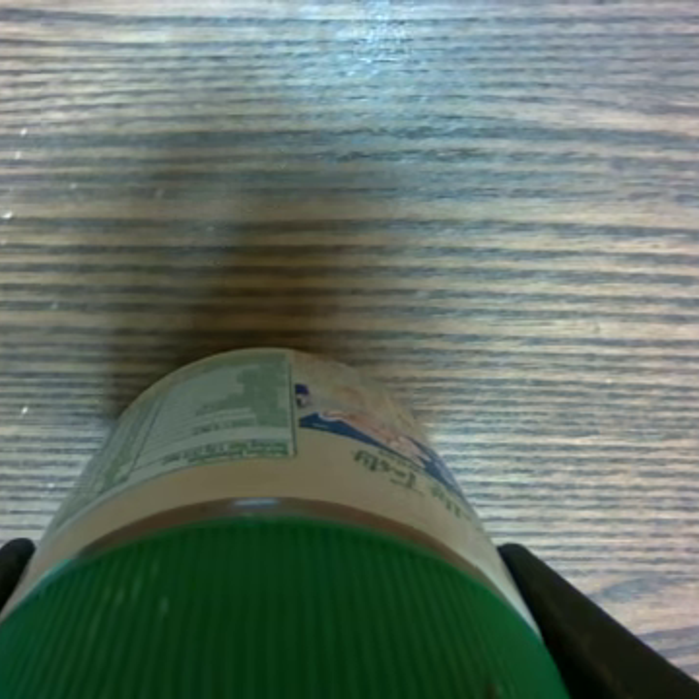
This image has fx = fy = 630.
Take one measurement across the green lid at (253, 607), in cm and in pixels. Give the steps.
True size: about 4.8 cm
Opposite edges: (18, 607), (507, 607)
Size in pixels = 507 - 18 = 489 px
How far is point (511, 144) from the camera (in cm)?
11.1
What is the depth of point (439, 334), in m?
0.119
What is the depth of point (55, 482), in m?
0.126
